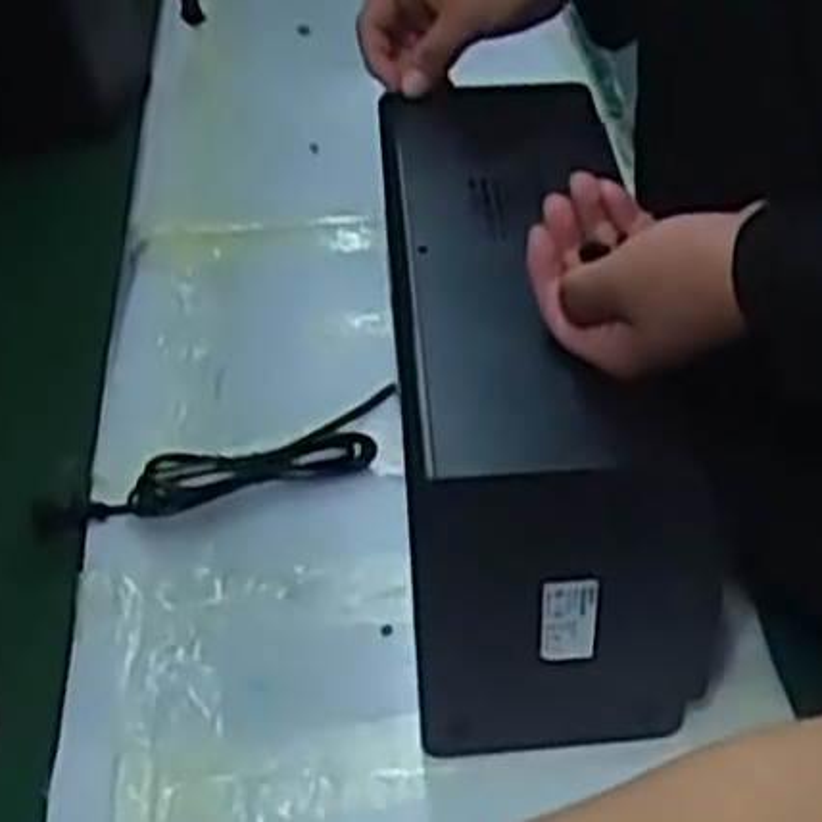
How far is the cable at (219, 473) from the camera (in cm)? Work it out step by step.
Edge pixels: (86, 521), (366, 434)
Physical size: about 17.8 cm
Apparent size = sqrt((366 - 86)^2 + (521 - 434)^2) = 293 px
Focal length: about 1360 px
Distance from the camera = focal length * physical size / apparent size = 1360 * 17.8 / 293 = 82.6 cm
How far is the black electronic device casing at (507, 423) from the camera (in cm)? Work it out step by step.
Edge pixels: (532, 86), (576, 746)
Physical size: about 36.4 cm
Apparent size = sqrt((576 - 532)^2 + (746 - 86)^2) = 661 px
Distance from the camera = focal length * physical size / apparent size = 1360 * 36.4 / 661 = 74.9 cm
